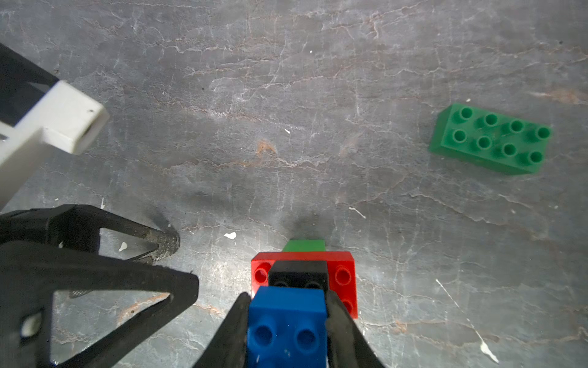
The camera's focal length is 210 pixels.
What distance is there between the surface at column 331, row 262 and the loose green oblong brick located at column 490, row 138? 13.9 cm
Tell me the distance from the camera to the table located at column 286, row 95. 19.2 cm
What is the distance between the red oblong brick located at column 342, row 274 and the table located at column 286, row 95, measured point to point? 14.8 cm
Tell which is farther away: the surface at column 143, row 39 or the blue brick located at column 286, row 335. the surface at column 143, row 39
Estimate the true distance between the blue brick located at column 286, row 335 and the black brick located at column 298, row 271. 3.2 cm
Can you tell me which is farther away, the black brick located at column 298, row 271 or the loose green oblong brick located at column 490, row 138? the loose green oblong brick
